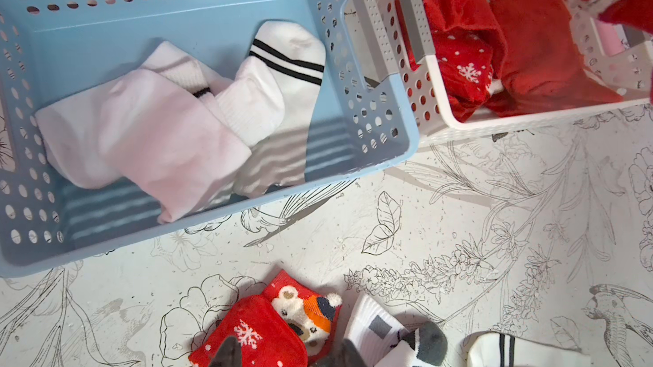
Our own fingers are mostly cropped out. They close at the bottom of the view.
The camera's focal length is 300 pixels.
how much do we translate the arm in the plane normal to the approach direction to target the blue basket at pixel (66, 1)
In m, please. Answer: 0.186 meters to the left and 0.104 meters up.
Suppose you drive the end effector forward by 0.7 meters. Would you still come up short of the red snowflaked sock at pixel (546, 81)? Yes or no? Answer: No.
Based on this wrist cam shot, is the red snowflaked sock at pixel (546, 81) left of where the TCP is now? Yes or no? Answer: No.
The red snowflaked sock at pixel (546, 81): does the gripper go up or down in its camera picture to point straight at it? Answer: Up.
